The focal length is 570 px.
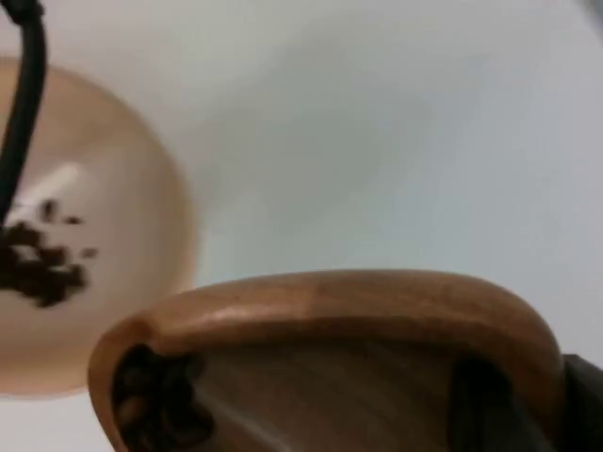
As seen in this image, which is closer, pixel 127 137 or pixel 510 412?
pixel 510 412

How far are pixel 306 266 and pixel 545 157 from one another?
0.681 feet

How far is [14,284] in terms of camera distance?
343 mm

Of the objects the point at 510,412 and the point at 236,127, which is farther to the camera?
the point at 236,127

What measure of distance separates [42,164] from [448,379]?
0.308m

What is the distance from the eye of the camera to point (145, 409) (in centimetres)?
12.2

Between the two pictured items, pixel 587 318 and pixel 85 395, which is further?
pixel 587 318

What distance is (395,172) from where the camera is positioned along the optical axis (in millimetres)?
412

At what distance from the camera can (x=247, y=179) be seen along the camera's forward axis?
0.384 metres

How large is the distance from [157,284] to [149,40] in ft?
0.512

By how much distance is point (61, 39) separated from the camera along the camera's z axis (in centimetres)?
35.4

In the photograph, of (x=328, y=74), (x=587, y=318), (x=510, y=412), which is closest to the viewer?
(x=510, y=412)

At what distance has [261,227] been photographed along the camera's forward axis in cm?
38.6

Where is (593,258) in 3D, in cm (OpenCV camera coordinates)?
(22.7, 1.2, 45.1)

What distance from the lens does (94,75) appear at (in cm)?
35.9

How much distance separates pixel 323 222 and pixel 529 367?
0.968 feet

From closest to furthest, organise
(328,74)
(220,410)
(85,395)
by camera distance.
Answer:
(220,410), (85,395), (328,74)

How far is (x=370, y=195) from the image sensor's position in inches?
16.00

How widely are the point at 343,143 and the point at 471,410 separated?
0.320m

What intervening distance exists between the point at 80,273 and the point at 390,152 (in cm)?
22.4

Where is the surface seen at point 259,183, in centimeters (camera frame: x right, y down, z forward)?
(-2.8, -4.0, 38.6)

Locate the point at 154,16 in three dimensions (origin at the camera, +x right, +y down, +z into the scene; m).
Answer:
(-0.093, -0.144, 0.369)

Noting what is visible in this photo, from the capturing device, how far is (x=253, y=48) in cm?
38.7
